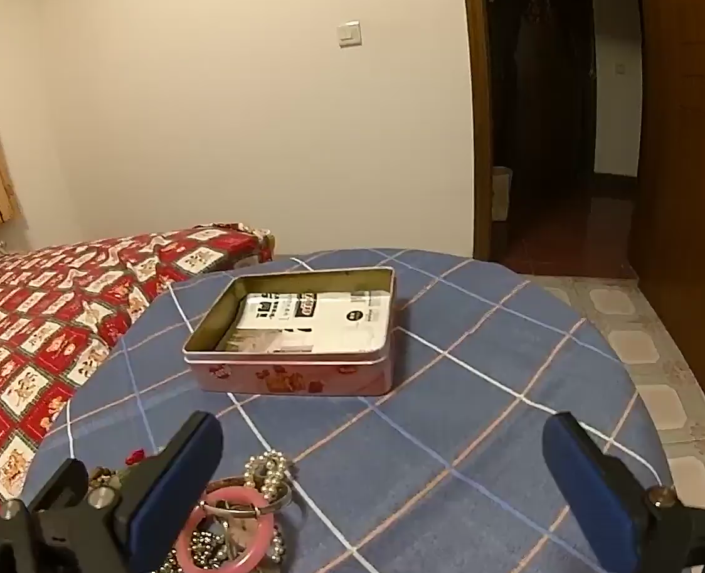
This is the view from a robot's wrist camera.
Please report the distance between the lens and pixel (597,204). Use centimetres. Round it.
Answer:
238
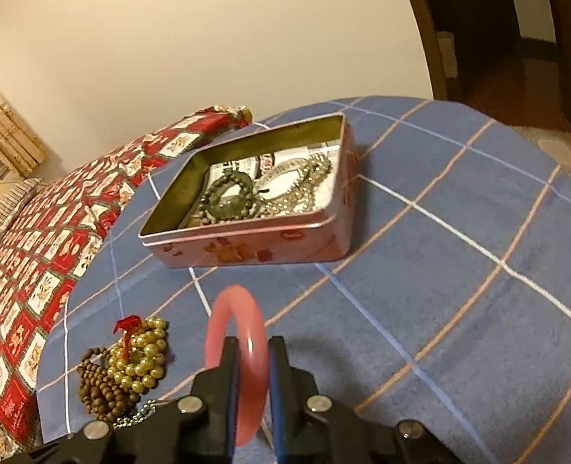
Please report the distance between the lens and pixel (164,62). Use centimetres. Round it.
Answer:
142
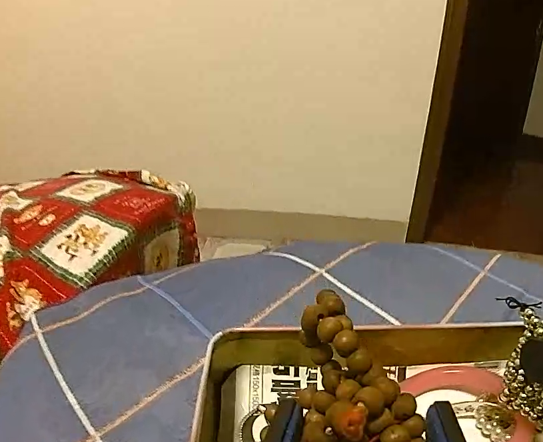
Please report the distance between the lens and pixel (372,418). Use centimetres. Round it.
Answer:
10
